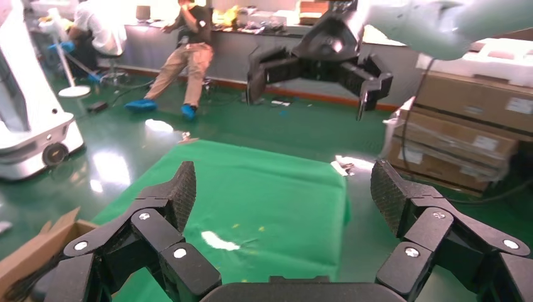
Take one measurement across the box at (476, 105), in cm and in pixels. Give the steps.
True size ≈ 26.6 cm
Opposite edges: (473, 124), (482, 78)
Apparent size = sqrt((482 - 473)^2 + (124 - 78)^2) = 47 px
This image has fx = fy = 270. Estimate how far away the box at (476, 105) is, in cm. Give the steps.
Distance from the camera = focal length * true size / apparent size = 270 * 26.6 / 47 = 152.8 cm
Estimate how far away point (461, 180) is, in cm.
183.8
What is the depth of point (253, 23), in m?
3.004
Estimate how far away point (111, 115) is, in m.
2.796
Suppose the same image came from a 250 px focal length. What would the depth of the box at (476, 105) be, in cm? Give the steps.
Distance from the camera = focal length * true size / apparent size = 250 * 26.6 / 47 = 141.5 cm
